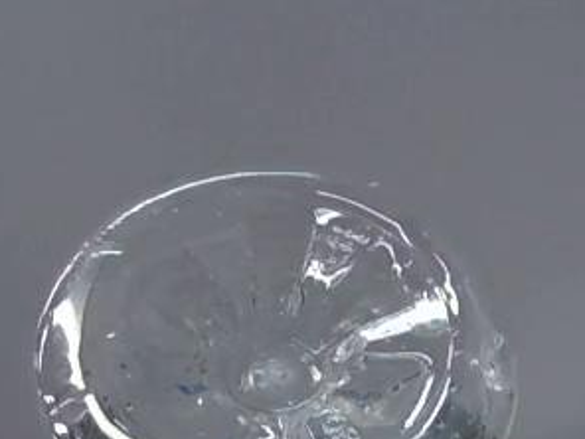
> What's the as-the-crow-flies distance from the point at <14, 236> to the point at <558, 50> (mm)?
453 mm
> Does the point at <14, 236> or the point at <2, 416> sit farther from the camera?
the point at <2, 416>
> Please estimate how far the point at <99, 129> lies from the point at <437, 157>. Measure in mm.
263 mm
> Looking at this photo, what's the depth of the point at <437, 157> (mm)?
632 mm
